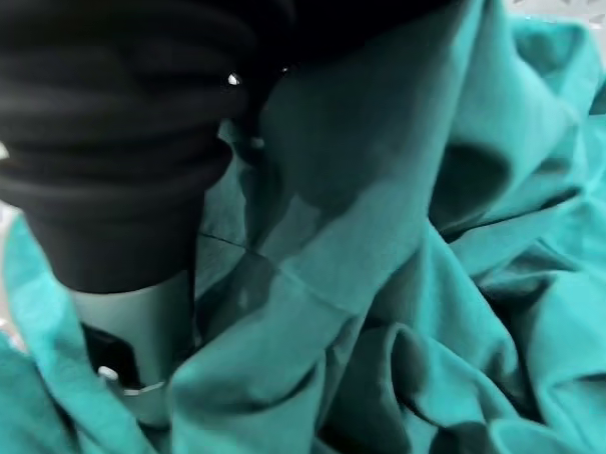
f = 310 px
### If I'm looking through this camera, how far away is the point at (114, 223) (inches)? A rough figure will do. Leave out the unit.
2

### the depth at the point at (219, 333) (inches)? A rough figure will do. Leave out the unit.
3

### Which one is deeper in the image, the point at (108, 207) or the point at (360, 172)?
point at (360, 172)

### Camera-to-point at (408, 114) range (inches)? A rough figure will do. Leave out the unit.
3

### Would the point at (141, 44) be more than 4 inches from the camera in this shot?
No

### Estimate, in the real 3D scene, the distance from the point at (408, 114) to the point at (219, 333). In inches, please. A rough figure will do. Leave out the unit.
3

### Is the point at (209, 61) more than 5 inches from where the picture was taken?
No

